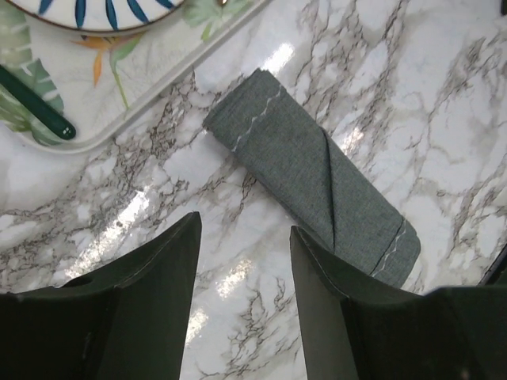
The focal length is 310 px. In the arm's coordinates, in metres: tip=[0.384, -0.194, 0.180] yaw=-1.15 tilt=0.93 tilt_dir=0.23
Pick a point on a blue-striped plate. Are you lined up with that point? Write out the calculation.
Blue-striped plate: pixel (87, 16)
Going straight down, the gripper lands at: (209, 218)
Gap right in the picture ≈ -0.105 m
Gap up in the picture ≈ 0.170 m
Picture right, in the arm's axes = (cos(yaw), sin(yaw)) = (cos(-1.15), sin(-1.15)) = (0.408, -0.913)
Picture up, in the arm's axes = (-sin(yaw), cos(yaw)) = (0.913, 0.408)
Move = gap right × picture right + gap up × picture up = -0.105 × (0.408, -0.913) + 0.170 × (0.913, 0.408) = (0.112, 0.165) m
Target = tip + move = (0.384, -0.194) + (0.112, 0.165) = (0.496, -0.029) m
Distance to move = √(0.112² + 0.165²) = 0.199 m
Lined up (within 0.02 m)? 0.199 ≥ 0.02, so no
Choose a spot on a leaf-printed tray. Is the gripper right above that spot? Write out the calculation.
Leaf-printed tray: pixel (97, 79)
Going straight down, the gripper lands at: (209, 218)
Gap right in the picture ≈ -0.100 m
Gap up in the picture ≈ 0.122 m
Picture right, in the arm's axes = (cos(yaw), sin(yaw)) = (cos(-1.15), sin(-1.15)) = (0.408, -0.913)
Picture up, in the arm's axes = (-sin(yaw), cos(yaw)) = (0.913, 0.408)
Move = gap right × picture right + gap up × picture up = -0.100 × (0.408, -0.913) + 0.122 × (0.913, 0.408) = (0.071, 0.141) m
Target = tip + move = (0.384, -0.194) + (0.071, 0.141) = (0.455, -0.053) m
Distance to move = √(0.071² + 0.141²) = 0.158 m
Lined up (within 0.02 m)? 0.158 ≥ 0.02, so no
